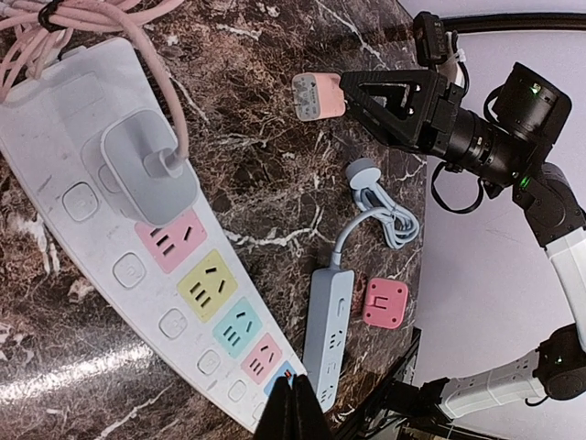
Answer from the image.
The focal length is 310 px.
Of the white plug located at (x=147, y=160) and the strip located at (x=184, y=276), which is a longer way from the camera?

the strip

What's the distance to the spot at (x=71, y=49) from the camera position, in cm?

12.4 cm

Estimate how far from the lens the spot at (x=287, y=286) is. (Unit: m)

0.283 m

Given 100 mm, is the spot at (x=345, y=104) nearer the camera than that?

nope

